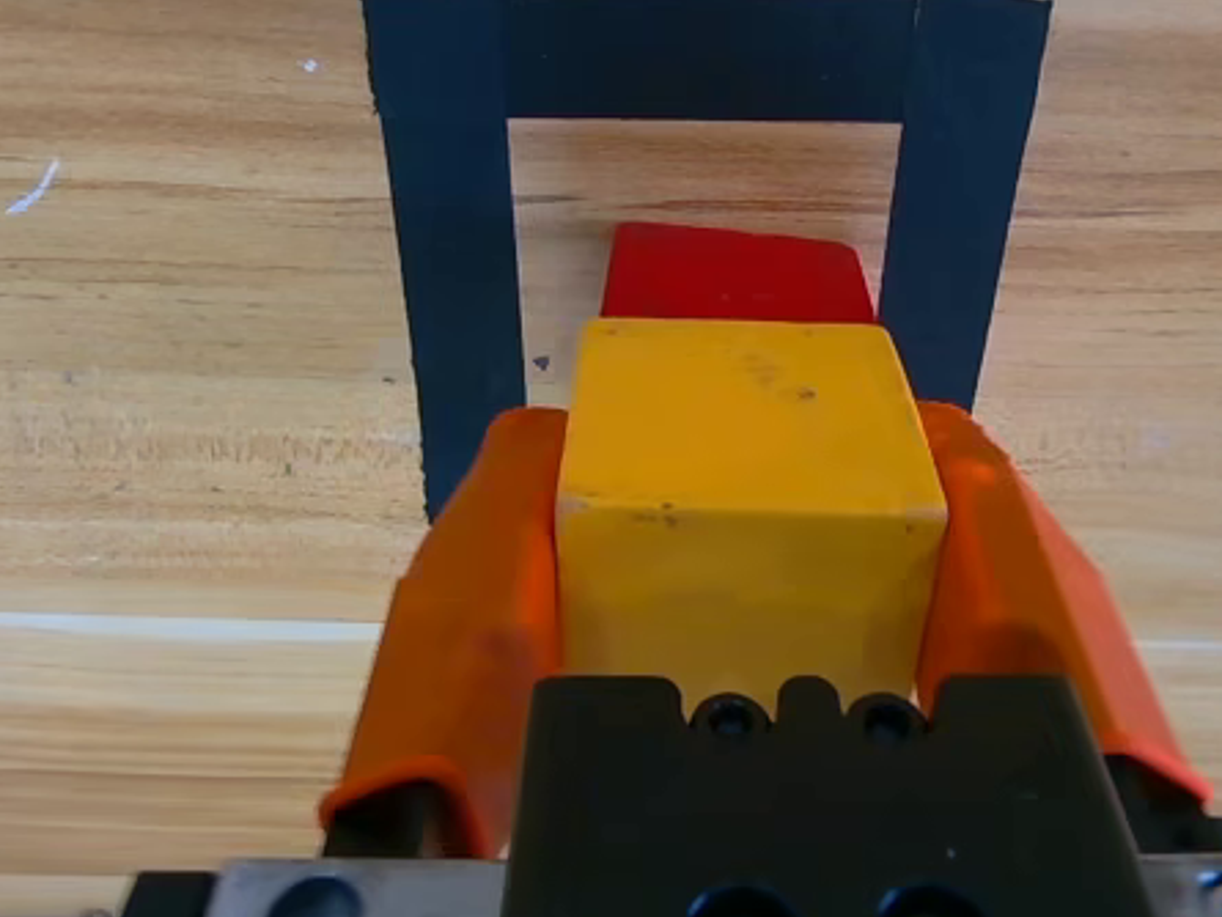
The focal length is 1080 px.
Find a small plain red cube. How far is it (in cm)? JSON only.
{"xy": [740, 275], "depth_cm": 16.9}
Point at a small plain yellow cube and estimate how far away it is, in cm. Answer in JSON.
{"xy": [748, 479], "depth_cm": 11.7}
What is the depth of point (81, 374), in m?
0.20
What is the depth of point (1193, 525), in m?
0.21
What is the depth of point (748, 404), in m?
0.13
